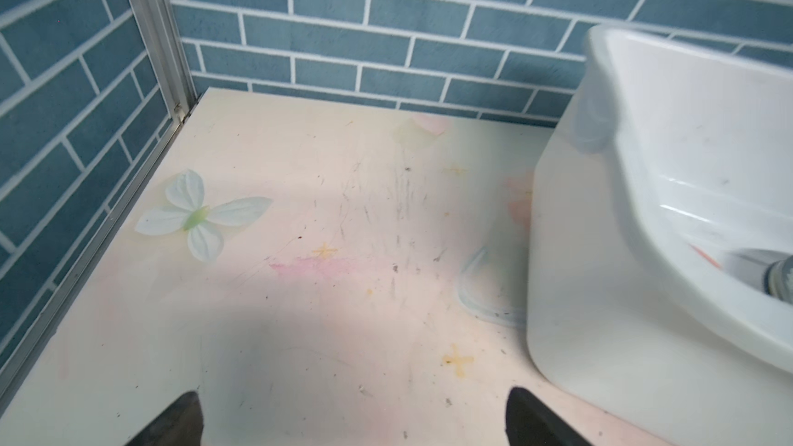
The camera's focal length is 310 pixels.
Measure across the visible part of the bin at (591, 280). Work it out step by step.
Physical size ≈ 30.9 cm
Opposite edges: (665, 39), (665, 439)
Size in the image = 439 - 39 = 400 px
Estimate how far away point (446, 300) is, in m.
0.262
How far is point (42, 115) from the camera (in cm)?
26.2
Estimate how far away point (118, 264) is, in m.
0.256
